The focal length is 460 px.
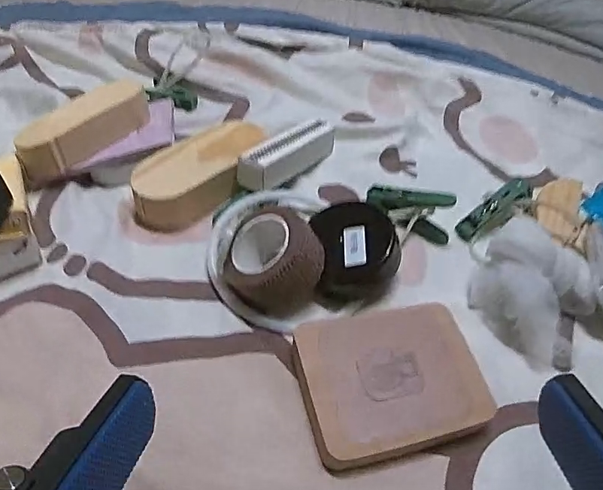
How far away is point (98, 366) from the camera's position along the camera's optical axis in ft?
0.582

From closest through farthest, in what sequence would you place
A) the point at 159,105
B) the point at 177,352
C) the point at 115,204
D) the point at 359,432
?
the point at 359,432 < the point at 177,352 < the point at 115,204 < the point at 159,105

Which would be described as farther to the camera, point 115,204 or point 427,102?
point 427,102

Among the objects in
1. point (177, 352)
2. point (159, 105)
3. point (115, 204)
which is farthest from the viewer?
point (159, 105)

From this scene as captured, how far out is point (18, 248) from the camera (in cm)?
19.8

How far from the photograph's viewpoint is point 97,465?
3.13 inches

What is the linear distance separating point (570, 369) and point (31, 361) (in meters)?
0.253

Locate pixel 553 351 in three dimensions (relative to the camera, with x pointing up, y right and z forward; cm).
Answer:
(-5.4, 12.6, 20.4)

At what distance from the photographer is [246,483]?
152 mm

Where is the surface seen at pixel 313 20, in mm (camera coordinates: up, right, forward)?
(215, 8, 407)

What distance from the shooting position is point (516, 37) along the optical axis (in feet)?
1.934

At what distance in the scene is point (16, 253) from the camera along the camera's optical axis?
199 millimetres

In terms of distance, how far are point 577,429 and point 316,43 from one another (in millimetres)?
338

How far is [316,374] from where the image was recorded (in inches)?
6.86

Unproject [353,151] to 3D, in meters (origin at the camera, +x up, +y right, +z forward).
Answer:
(0.059, 0.032, 0.287)

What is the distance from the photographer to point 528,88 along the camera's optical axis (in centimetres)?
34.4

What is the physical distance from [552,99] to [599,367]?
0.803 feet

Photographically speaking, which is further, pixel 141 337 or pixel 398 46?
pixel 398 46

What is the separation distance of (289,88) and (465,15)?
0.436 metres

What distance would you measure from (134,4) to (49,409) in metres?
0.404

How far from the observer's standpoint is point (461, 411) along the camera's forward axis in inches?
6.60

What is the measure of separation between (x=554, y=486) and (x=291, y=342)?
0.435ft

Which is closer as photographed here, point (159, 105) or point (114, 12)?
point (159, 105)
